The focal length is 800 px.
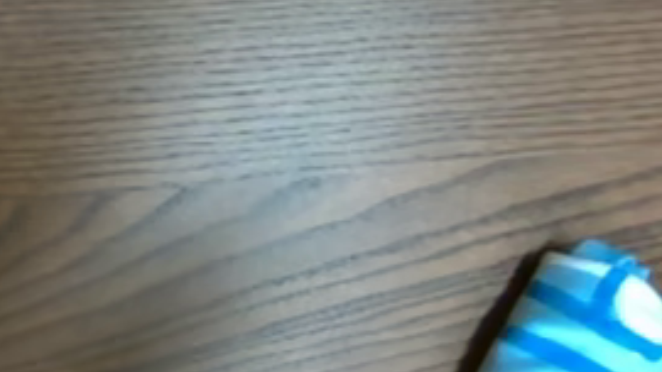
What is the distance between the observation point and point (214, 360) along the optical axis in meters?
0.315

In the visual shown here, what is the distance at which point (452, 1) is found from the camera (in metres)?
0.336

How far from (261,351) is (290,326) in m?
0.015

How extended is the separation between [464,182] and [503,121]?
0.097 ft

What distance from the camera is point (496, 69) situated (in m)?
0.340

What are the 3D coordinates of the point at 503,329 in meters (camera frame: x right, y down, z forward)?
(0.068, 0.058, 0.332)

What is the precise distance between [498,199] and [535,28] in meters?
0.071

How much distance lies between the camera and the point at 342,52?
326 millimetres

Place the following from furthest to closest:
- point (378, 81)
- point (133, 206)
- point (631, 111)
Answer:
point (631, 111) > point (378, 81) > point (133, 206)

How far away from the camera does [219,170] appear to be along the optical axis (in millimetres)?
315

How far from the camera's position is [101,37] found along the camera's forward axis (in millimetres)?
304

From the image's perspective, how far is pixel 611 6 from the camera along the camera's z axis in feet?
1.152

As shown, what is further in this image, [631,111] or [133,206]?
[631,111]

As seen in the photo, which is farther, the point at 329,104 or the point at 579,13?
the point at 579,13

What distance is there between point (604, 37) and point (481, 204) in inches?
3.32

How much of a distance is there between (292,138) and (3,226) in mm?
120

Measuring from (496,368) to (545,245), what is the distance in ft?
0.186

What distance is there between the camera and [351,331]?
0.328 meters

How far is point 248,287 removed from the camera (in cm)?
31.8

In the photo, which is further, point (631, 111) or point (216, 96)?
point (631, 111)

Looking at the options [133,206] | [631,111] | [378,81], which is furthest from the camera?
[631,111]

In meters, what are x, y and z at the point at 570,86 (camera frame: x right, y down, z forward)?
(0.095, -0.040, 0.347)

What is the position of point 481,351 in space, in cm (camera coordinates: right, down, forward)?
(6.1, 6.9, 34.0)
